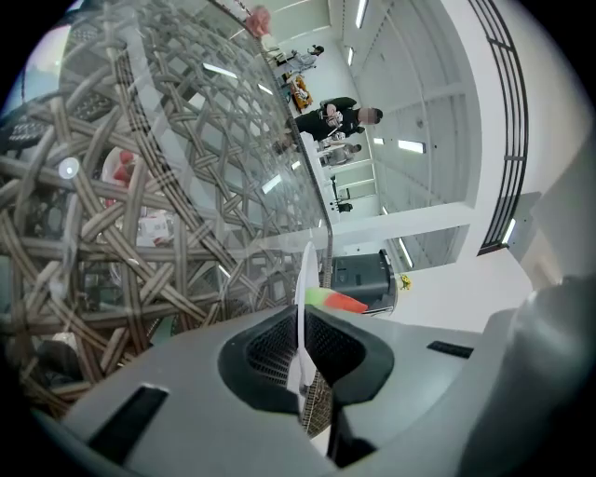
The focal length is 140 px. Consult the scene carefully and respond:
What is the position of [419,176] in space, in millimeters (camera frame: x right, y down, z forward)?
(2719, -1381, 2437)

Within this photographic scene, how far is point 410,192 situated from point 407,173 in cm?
50.6

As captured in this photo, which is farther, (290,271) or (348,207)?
(348,207)

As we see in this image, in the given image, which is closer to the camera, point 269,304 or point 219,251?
point 219,251

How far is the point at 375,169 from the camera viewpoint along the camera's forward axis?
4.835 metres

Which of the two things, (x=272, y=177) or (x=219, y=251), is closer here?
(x=219, y=251)

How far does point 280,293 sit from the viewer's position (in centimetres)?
14.6

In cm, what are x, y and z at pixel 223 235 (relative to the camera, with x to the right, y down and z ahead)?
(-5.5, -0.2, 9.6)

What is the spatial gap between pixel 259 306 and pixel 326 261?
0.736 feet

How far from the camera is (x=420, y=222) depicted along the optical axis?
50.07 inches

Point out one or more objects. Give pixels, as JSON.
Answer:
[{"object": "plate", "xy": [303, 299]}, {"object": "wedge", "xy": [332, 301]}]

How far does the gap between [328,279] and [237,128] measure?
0.301 m

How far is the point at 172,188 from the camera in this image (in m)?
0.063

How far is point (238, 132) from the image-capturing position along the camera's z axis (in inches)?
4.81

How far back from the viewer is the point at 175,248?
62mm

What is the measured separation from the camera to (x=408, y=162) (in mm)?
2732

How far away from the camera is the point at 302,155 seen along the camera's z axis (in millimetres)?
297

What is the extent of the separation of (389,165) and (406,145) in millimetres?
2129
